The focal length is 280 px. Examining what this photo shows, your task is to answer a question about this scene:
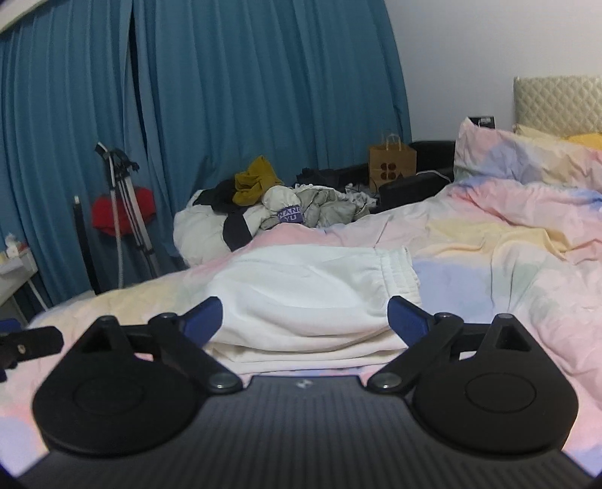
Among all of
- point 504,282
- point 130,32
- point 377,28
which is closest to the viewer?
point 504,282

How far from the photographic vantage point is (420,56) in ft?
4.788

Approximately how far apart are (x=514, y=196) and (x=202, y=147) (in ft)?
5.063

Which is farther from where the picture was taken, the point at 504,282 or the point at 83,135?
the point at 83,135

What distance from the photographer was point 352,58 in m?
1.528

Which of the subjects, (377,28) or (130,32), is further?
(377,28)

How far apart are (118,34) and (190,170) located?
113.3 centimetres

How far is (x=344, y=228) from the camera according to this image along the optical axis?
68.9cm

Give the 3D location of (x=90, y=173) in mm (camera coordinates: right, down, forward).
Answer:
(-1356, -398, 1334)

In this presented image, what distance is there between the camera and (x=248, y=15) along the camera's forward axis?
1.312 m

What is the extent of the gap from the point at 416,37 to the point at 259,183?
144.8 centimetres

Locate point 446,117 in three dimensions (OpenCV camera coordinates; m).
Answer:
(0.888, -0.757, 1.503)

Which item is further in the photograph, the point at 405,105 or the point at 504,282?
the point at 405,105

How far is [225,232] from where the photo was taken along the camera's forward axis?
1.160 metres

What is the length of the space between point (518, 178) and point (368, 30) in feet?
4.775

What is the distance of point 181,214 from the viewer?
136.9 centimetres

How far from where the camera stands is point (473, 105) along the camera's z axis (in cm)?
129.6

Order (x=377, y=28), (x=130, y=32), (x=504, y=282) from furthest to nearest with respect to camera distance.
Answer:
(x=377, y=28) → (x=130, y=32) → (x=504, y=282)

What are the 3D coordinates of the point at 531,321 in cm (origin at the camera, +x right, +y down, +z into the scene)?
(33.4, 12.7, 30.2)

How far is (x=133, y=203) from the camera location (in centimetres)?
127.2

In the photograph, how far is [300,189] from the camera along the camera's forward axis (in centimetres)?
122.5

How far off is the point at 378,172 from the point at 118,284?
1757mm

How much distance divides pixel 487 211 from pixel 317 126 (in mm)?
1204
